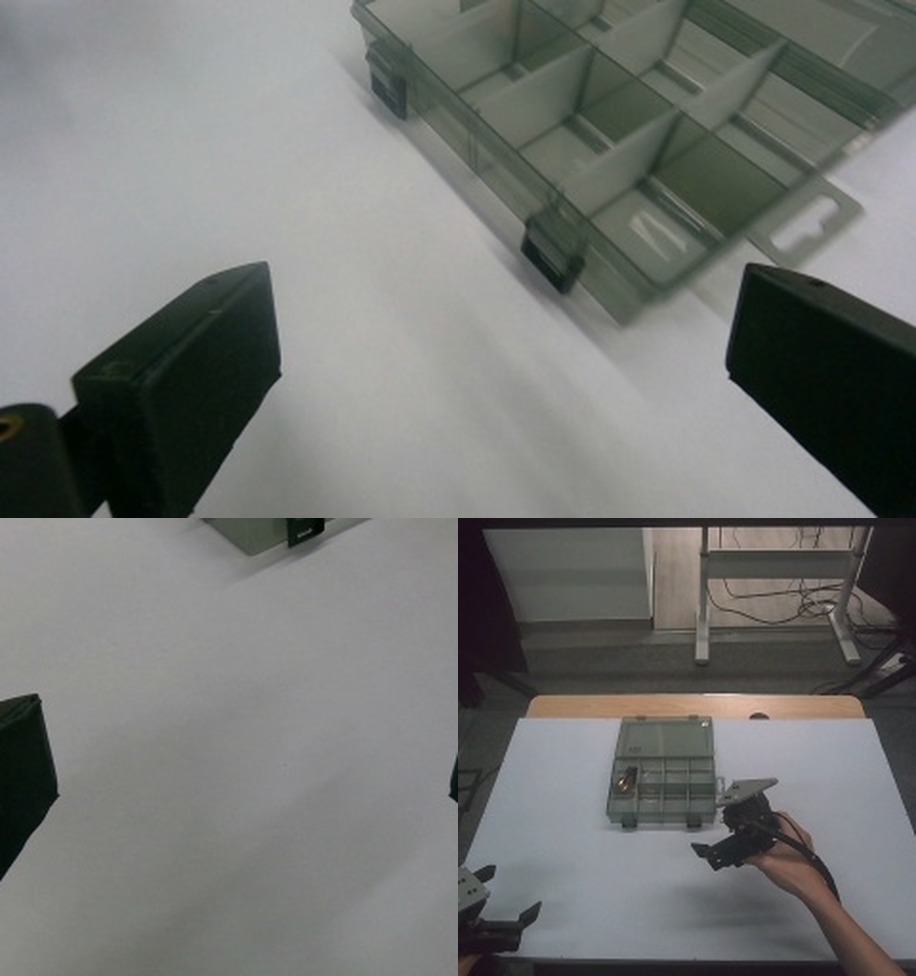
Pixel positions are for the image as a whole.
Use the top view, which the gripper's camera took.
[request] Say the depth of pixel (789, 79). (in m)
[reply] about 0.204 m
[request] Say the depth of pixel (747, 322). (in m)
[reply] about 0.088 m
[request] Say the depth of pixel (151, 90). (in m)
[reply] about 0.256 m
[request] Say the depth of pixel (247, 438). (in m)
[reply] about 0.169 m
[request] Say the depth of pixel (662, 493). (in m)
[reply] about 0.155 m
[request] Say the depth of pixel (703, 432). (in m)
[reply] about 0.163 m
